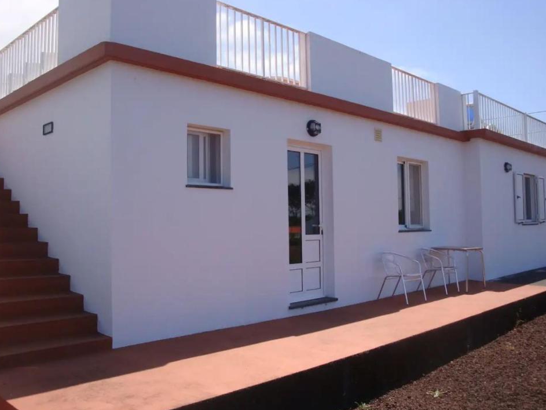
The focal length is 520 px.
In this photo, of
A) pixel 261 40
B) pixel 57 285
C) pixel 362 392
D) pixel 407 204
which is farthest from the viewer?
pixel 407 204

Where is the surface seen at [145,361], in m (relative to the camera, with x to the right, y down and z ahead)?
(-1.13, 1.39, 4.66)

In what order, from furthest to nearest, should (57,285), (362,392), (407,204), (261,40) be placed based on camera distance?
1. (407,204)
2. (261,40)
3. (57,285)
4. (362,392)

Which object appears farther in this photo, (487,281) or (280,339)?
(487,281)

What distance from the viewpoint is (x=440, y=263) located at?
8.99 meters

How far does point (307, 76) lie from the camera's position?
24.5ft

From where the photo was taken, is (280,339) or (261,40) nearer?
(280,339)

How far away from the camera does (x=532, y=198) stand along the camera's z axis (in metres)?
13.3

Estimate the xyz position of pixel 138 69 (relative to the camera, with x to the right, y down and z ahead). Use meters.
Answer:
(-1.41, -1.41, 5.45)

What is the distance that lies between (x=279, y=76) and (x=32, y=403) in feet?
16.6

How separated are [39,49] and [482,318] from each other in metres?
6.86

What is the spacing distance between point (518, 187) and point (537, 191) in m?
1.58

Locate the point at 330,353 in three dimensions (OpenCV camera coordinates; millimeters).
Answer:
(528, 1367, 4838)

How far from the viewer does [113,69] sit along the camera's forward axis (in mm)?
5258

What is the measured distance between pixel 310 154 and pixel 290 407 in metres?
4.08

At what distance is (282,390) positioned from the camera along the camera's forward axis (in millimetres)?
4096

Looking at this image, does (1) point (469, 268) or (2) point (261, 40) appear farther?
(1) point (469, 268)

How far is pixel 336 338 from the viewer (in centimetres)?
551

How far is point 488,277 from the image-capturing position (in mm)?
10698

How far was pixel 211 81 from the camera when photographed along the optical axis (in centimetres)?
605

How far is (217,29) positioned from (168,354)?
12.8ft

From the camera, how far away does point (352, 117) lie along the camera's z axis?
26.2 feet

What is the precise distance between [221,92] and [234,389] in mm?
3573
